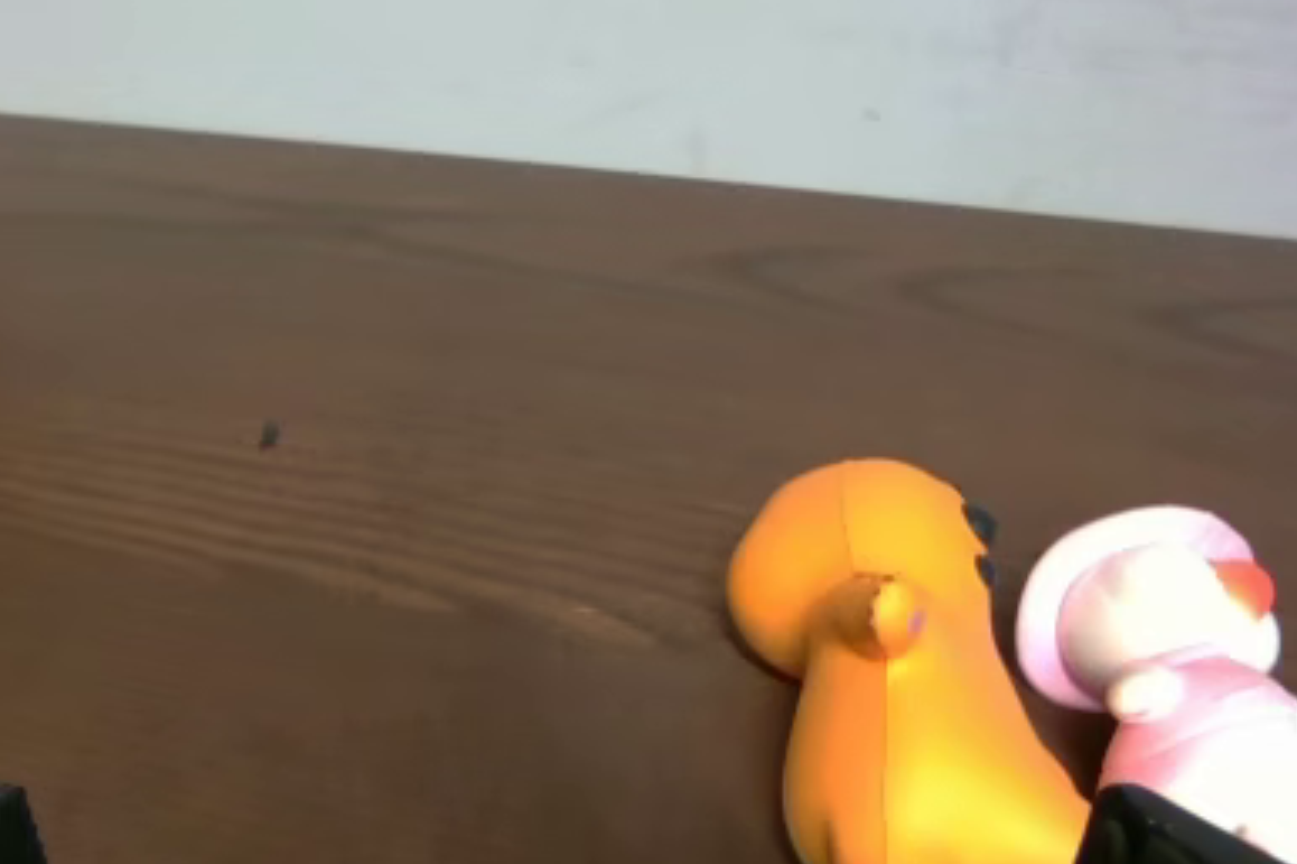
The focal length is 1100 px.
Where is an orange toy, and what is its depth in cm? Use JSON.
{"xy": [939, 811], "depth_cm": 22.4}
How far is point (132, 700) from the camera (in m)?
0.305
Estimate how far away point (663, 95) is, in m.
0.582
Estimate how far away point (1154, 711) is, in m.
0.255
